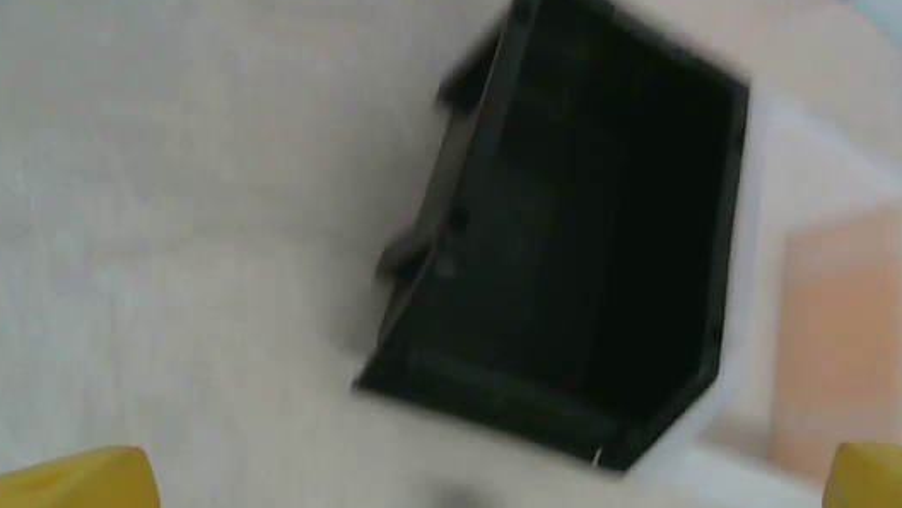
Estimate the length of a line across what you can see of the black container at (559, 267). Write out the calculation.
Real size ~ 17.6 cm
Edge pixels: (512, 431), (642, 26)
Apparent size = sqrt((642 - 512)**2 + (431 - 26)**2) = 425 px
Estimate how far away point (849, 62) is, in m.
0.486
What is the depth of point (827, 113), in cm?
45.8
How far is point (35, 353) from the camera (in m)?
0.225
